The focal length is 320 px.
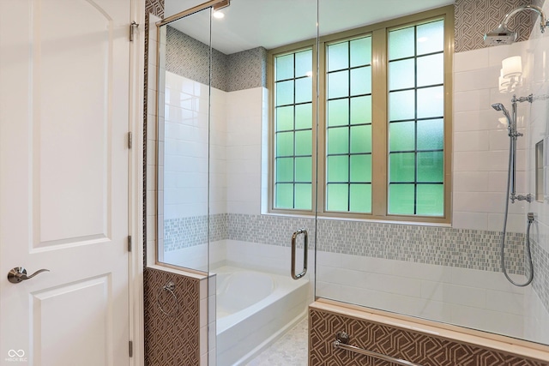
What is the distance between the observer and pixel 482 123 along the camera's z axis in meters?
2.17

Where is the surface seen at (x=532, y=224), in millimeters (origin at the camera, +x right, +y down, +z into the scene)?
(1501, 240, 1840)

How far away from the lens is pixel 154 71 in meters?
2.08

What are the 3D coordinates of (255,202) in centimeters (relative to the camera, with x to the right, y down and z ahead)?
(-20, 20, 325)

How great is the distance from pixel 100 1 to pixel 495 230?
9.20 feet

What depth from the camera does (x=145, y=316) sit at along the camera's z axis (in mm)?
2018

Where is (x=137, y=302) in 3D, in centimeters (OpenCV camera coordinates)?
(-86, 75, 198)

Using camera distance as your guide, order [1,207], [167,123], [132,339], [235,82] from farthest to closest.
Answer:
[235,82]
[167,123]
[132,339]
[1,207]

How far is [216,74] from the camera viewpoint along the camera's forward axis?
3111 mm

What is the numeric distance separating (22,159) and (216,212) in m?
1.82

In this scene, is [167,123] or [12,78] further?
[167,123]

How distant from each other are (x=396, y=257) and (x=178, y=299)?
1634mm

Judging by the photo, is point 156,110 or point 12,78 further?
point 156,110

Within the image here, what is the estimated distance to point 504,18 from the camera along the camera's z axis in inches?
79.9

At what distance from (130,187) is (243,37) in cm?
191

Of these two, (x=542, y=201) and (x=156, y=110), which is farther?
(x=156, y=110)

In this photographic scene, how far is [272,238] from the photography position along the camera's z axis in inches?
125

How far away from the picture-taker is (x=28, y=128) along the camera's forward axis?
4.90 feet

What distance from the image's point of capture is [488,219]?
214 cm

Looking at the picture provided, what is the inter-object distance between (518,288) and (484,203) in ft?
1.86

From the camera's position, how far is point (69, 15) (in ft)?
5.38

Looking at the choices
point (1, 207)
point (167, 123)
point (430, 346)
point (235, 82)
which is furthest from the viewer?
point (235, 82)

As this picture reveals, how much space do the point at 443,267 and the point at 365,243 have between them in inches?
22.8
